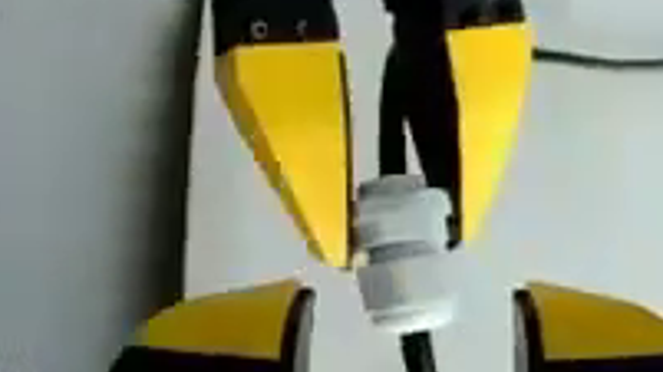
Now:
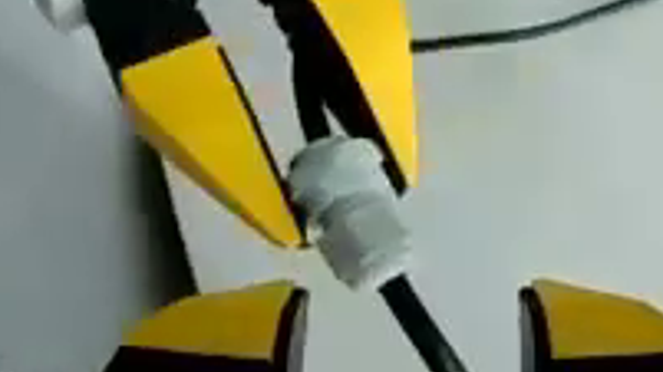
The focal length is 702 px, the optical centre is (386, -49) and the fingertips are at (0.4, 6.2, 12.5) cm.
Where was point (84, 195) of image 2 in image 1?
[110, 59]
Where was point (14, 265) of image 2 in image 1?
[17, 111]
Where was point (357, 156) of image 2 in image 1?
[429, 206]
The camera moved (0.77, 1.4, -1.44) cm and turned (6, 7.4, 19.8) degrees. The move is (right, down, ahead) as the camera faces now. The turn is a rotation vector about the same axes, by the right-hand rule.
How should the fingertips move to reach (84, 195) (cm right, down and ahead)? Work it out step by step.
In image 1: (110, 59)
Lens distortion: too large to triangulate
Estimated depth ≈ 29.7 cm
Right of the camera ≈ -14.3 cm
Down from the camera ≈ 11.7 cm
Offset = (right, down, depth) − fingertips = (-14.3, 11.7, 29.7) − (0.4, 6.2, 12.5) = (-14.7, 5.5, 17.2) cm
Would the fingertips close on that exact spot? no
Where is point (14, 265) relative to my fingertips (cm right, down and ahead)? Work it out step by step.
In image 1: (17, 111)
Lens distortion: too large to triangulate
Estimated depth ≈ 23.5 cm
Right of the camera ≈ -15.1 cm
Down from the camera ≈ 12.8 cm
Offset = (right, down, depth) − fingertips = (-15.1, 12.8, 23.5) − (0.4, 6.2, 12.5) = (-15.5, 6.6, 11.0) cm
Would the fingertips close on that exact spot? no
